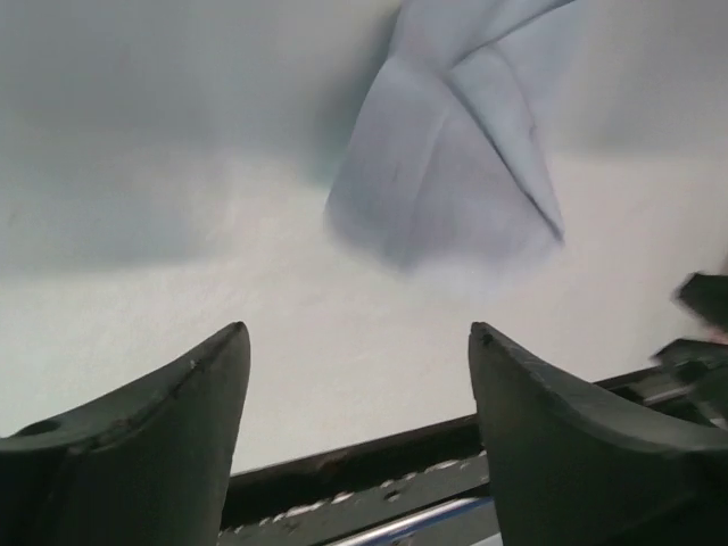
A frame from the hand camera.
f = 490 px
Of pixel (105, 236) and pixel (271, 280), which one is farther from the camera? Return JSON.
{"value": "pixel (271, 280)"}
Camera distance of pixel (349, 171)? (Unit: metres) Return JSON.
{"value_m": 0.178}
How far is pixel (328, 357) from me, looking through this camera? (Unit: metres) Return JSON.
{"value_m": 0.221}
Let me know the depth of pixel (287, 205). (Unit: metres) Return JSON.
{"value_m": 0.173}
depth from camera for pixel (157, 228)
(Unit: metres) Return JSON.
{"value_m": 0.155}
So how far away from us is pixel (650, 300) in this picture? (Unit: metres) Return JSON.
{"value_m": 0.345}
